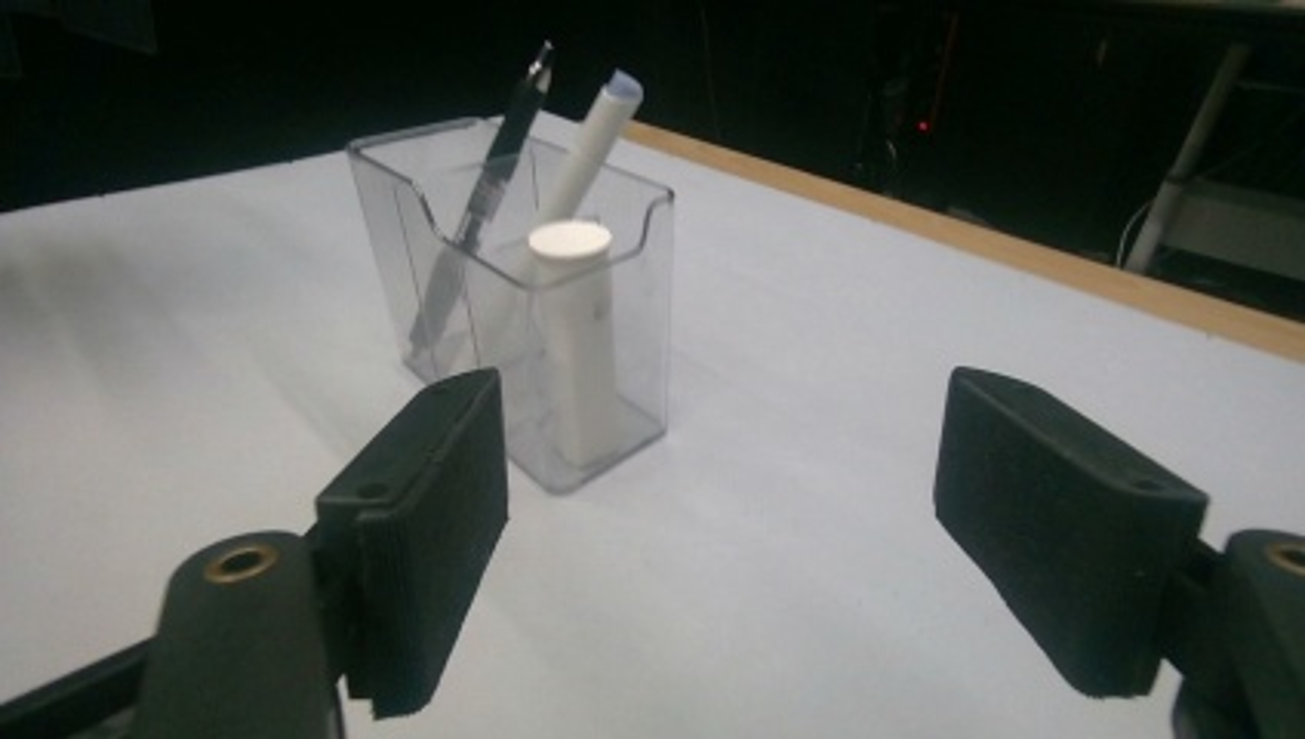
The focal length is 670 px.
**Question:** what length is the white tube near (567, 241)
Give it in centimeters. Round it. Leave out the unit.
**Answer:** 9

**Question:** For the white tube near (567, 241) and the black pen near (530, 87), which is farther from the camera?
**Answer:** black pen

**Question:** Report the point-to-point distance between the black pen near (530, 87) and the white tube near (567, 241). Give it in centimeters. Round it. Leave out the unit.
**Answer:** 8

